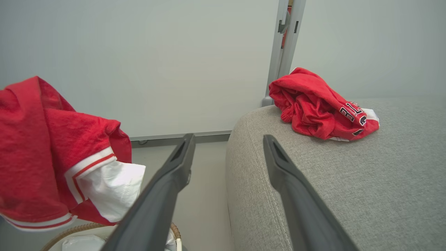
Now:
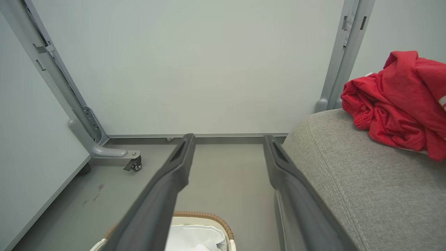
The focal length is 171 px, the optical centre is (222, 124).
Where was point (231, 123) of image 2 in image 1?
[184, 123]
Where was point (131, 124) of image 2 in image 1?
hidden
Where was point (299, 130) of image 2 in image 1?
[239, 126]
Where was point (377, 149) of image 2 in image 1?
[297, 139]
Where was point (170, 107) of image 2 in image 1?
[116, 109]
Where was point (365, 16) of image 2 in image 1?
[297, 21]
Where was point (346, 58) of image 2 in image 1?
[284, 59]
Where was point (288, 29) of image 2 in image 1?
[230, 30]
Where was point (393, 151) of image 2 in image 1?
[309, 139]
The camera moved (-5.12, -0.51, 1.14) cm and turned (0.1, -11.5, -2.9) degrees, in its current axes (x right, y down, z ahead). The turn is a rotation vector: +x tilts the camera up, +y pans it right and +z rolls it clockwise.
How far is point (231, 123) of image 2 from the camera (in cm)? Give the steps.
Match in image 1: (184, 123)
Lens distortion: small
Corrected for the turn = (184, 123) rotated by (-0.1, 11.5, 2.9) degrees = (219, 122)
Shift in x = 219 - 231 = -12 px
Pixels from centre = 219 - 222 = -3 px
Depth = (focal length * move right - pixels from centre * move ahead) / shift = (171 * (-5.12) - (-3) * 1.14) / (-12) = (-875.52 - (-3.42)) / (-12) = -872.1 / (-12) = 72.7 cm
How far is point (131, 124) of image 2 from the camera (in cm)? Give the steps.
Match in image 1: hidden, so can't triangulate
Depth by eye: about 76.7 cm
